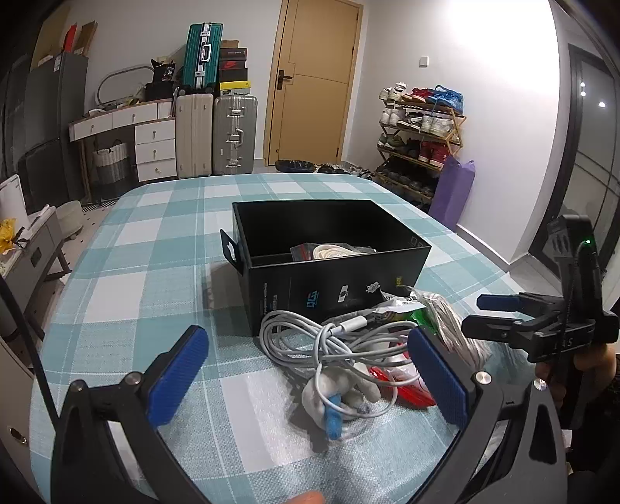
Query: Point to a black box, then give the depth in millimeters.
Result: 337,287, 191 millimetres
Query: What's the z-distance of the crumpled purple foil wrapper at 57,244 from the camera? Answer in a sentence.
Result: I can't find the crumpled purple foil wrapper in this picture.
